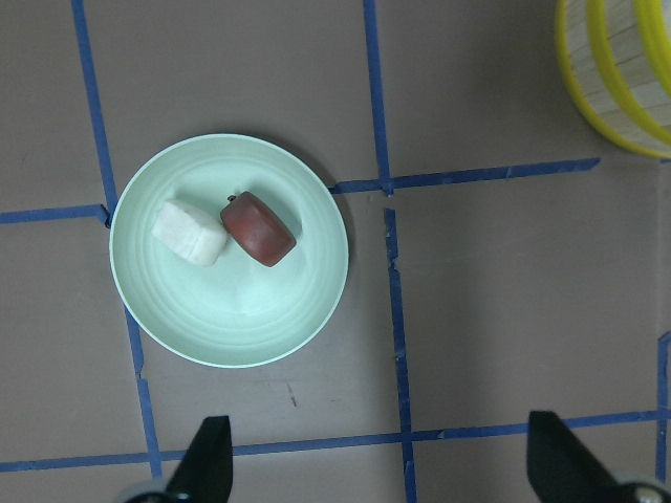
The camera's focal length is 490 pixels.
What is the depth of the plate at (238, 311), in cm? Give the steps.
Physical span ≈ 20.1 cm
Edges: (110, 250), (347, 250)
Apparent span = 347 - 110 = 237 px
Depth = focal length * physical span / apparent span = 490 * 20.1 / 237 = 41.6 cm
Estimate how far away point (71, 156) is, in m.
0.424
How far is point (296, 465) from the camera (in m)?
0.469
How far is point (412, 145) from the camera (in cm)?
42.1
